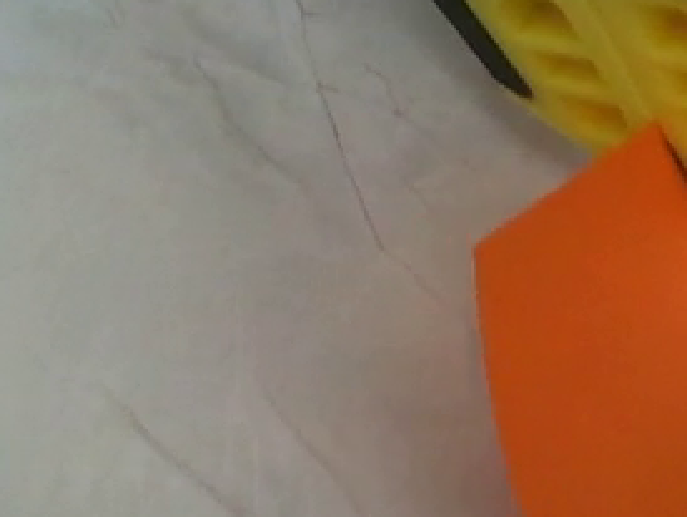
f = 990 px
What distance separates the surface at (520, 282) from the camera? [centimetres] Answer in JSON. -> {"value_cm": 15.5}
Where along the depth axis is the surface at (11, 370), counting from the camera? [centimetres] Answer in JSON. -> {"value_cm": 14.2}
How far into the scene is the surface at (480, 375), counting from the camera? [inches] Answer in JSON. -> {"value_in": 6.3}
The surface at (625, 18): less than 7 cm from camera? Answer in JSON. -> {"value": false}
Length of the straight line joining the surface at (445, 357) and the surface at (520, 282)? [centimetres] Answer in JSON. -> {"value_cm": 1.7}
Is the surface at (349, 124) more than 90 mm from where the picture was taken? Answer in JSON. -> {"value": true}
